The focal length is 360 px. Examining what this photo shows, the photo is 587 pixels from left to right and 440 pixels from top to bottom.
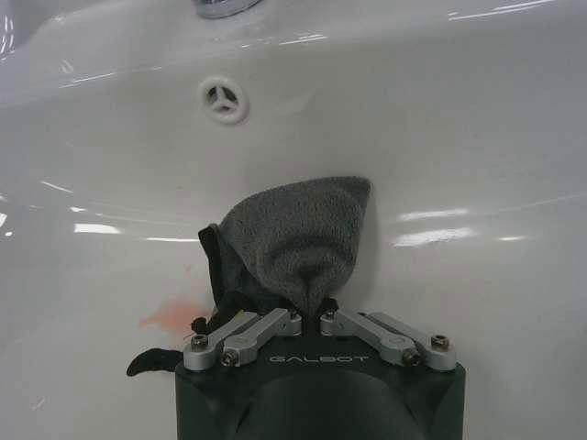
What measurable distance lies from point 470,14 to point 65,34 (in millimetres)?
237

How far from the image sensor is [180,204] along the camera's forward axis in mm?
246

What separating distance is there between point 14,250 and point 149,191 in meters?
0.13

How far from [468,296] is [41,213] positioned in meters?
0.30

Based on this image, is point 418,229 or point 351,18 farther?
point 418,229

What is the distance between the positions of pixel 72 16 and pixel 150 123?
9.5 centimetres

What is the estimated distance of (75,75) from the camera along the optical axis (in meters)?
0.23

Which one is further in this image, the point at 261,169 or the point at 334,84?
the point at 261,169

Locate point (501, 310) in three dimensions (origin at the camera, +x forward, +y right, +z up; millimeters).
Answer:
(198, 119, -49)

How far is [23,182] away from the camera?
26.9 cm

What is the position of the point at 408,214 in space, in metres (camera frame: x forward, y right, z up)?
(0.222, 0.075, 0.004)

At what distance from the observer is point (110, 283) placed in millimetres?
260

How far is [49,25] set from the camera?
23.8 cm

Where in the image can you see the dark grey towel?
(303, 234)

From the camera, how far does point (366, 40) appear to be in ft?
0.53

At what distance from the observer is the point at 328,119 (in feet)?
0.63

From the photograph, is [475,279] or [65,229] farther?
[65,229]

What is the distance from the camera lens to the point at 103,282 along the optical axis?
26.2 cm
